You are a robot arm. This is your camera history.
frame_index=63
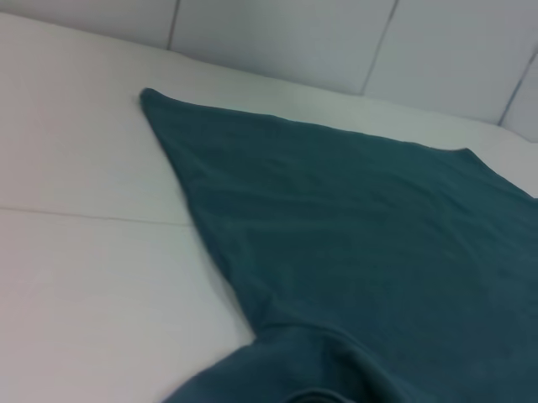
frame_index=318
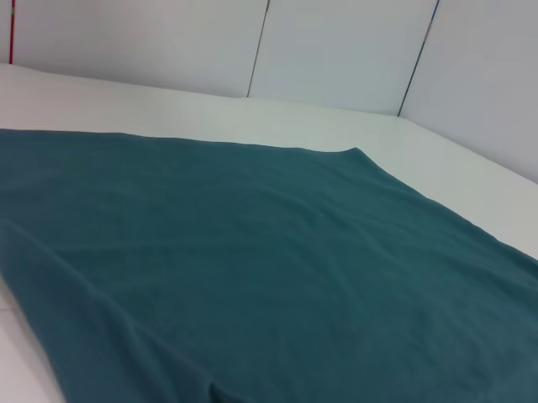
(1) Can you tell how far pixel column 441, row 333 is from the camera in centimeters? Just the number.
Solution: 36.9
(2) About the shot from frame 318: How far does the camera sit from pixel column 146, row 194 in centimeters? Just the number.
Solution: 46.3
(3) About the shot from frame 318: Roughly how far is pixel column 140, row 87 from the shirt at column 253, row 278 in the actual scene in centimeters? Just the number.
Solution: 54.4
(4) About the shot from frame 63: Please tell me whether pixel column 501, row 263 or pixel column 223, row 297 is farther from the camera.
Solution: pixel column 501, row 263
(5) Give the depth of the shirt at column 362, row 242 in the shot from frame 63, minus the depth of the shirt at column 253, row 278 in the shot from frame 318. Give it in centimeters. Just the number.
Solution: 5.9
